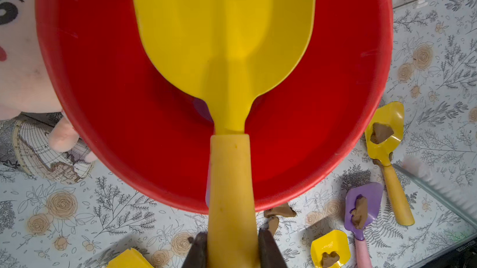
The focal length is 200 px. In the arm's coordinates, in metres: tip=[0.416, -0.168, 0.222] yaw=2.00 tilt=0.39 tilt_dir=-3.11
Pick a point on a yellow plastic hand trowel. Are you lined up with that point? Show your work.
Yellow plastic hand trowel: pixel (329, 247)
Going straight down, the gripper lands at: (231, 239)
Error right in the picture ~ 0.209 m
Error up in the picture ~ -0.182 m
Picture right, in the arm's axes = (cos(yaw), sin(yaw)) = (cos(2.00), sin(2.00)) = (-0.416, 0.909)
Picture up, in the arm's axes = (-sin(yaw), cos(yaw)) = (-0.909, -0.416)
Move = error right * picture right + error up * picture up = 0.209 * (-0.416, 0.909) + (-0.182) * (-0.909, -0.416) = (0.078, 0.266) m
Target = tip + move = (0.416, -0.168) + (0.078, 0.266) = (0.494, 0.098) m
Distance to move = sqrt(0.078**2 + 0.266**2) = 0.277 m
Lined up (within 0.02 m)? 0.277 >= 0.02, so no
